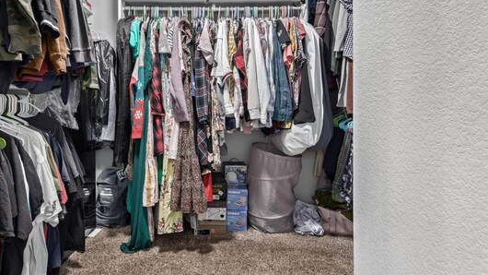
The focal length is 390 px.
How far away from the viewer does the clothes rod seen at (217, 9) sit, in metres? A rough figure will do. 2.79 metres.
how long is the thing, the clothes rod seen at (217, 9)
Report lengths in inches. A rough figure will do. 51 inches.
